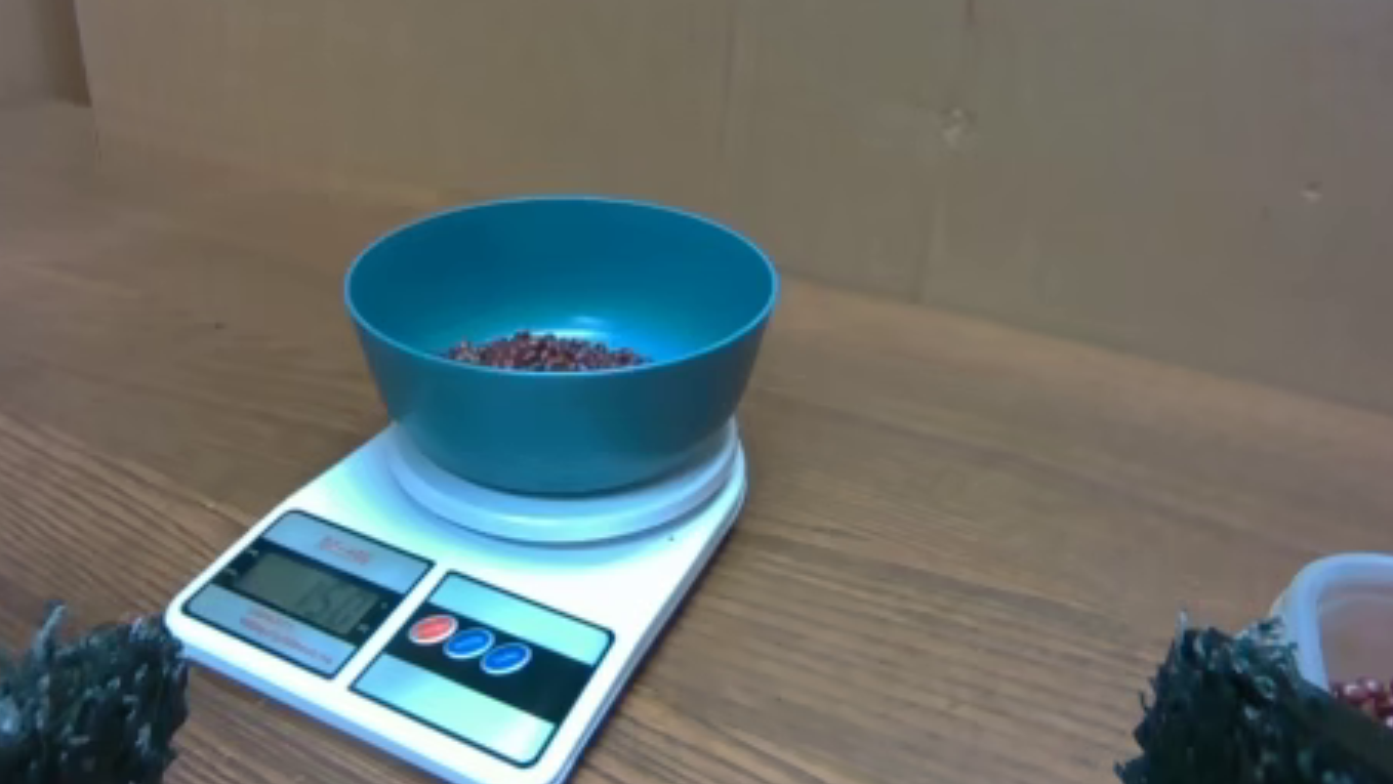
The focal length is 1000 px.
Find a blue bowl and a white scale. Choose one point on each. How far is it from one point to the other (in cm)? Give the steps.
Blue bowl: at (625, 272), depth ≈ 46.7 cm
White scale: at (432, 607), depth ≈ 33.8 cm
Difference in the image plane ≈ 13.3 cm
Depth difference = 46.7 - 33.8 = 12.9 cm
Distance = sqrt(difference in the image plane^2 + depth difference^2) = sqrt(13.3^2 + 12.9^2) = 18.5 cm
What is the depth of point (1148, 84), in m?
0.54
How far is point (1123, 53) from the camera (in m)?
0.54
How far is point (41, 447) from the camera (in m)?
0.44
